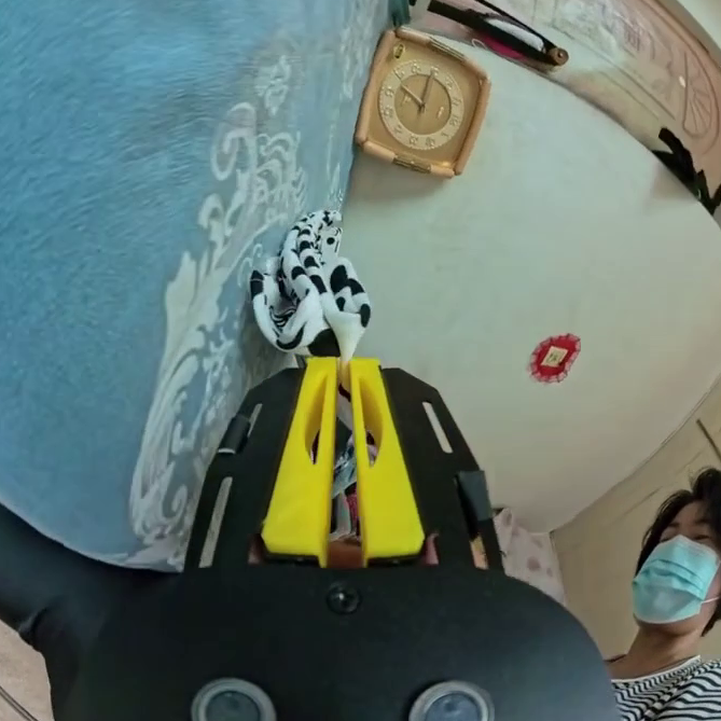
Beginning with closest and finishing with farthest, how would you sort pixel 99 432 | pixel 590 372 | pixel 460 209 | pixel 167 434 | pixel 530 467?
pixel 99 432, pixel 167 434, pixel 460 209, pixel 590 372, pixel 530 467

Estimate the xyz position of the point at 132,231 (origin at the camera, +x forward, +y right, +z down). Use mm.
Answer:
(98, -95, -55)

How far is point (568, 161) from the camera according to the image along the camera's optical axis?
3.184 ft

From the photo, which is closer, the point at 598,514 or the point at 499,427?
the point at 499,427

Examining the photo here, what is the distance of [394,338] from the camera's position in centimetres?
157.1

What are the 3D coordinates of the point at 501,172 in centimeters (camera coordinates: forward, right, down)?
(104.8, 59.6, -78.2)

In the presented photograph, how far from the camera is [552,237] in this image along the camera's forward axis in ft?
3.895

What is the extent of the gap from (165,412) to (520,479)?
9.435ft

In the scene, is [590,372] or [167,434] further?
[590,372]

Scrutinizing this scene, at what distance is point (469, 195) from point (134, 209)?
52.13 inches

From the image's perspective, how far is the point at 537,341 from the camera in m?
1.529

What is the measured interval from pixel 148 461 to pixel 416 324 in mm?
1447

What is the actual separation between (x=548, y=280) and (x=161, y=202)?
1617 millimetres

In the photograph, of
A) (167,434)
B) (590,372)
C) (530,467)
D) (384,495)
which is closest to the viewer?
(384,495)

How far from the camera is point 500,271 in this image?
131.1 cm

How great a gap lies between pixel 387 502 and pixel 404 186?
4.252 feet

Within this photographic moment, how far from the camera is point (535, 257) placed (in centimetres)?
125.3

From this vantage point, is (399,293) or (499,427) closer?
(399,293)

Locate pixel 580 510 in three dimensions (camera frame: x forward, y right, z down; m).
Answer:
(2.792, 2.666, 1.757)

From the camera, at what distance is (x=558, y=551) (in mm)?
2801

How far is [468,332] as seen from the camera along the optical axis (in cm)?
152.1

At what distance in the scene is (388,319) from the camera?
1499 millimetres

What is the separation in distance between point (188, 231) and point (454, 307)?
1428mm
